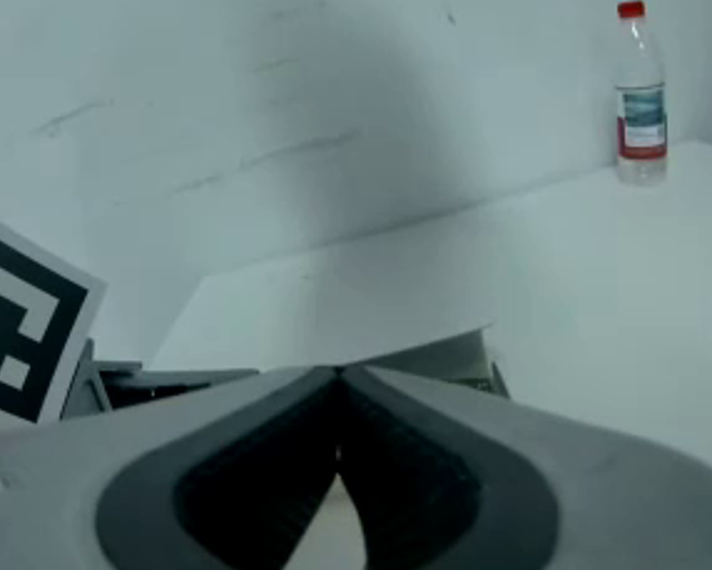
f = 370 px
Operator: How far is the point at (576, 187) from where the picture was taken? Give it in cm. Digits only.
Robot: 46.8
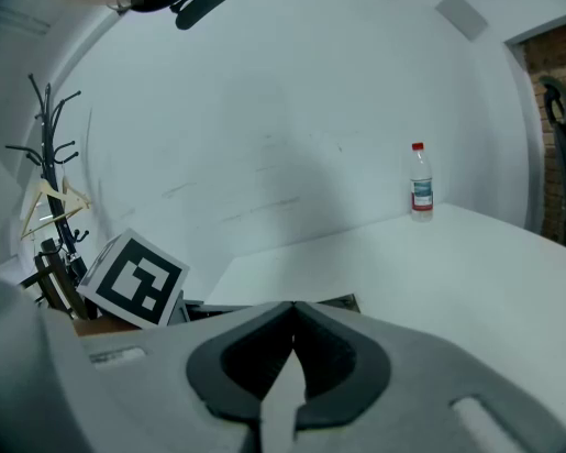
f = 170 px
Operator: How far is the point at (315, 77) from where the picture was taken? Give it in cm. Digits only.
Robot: 38.9
